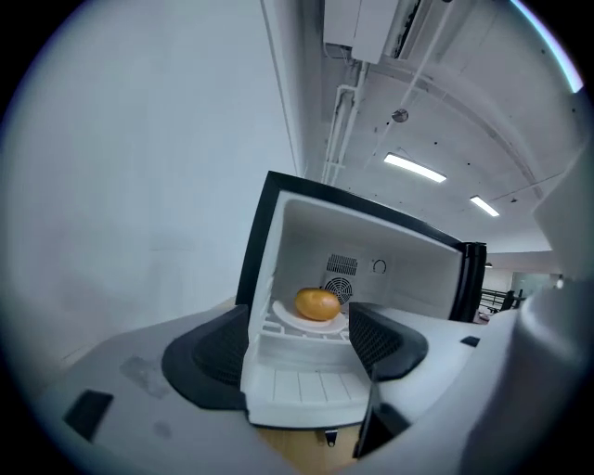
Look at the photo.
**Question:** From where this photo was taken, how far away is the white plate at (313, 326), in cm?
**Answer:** 22.4cm

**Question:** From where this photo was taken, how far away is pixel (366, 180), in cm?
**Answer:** 337.8cm

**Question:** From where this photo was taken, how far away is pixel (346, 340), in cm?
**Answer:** 19.6cm

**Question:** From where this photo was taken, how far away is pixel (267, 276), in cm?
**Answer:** 17.1cm

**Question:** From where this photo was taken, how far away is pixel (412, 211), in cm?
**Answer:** 356.0cm

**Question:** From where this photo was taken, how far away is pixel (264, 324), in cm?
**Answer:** 20.1cm

